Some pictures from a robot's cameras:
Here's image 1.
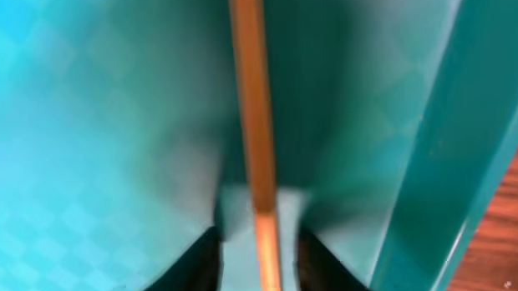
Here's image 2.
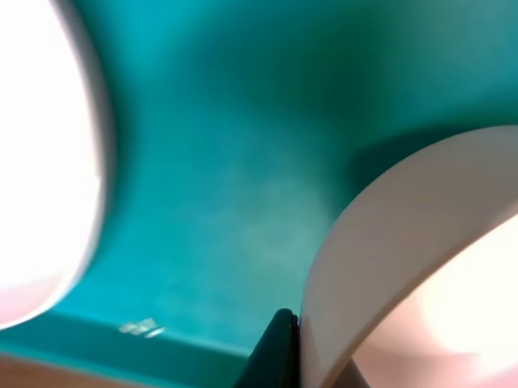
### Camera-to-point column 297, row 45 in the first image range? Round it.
Maybe 7 centimeters.

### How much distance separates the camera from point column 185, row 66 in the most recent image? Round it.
Estimated at 12 centimeters.

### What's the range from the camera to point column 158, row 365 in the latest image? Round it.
Close to 17 centimeters.

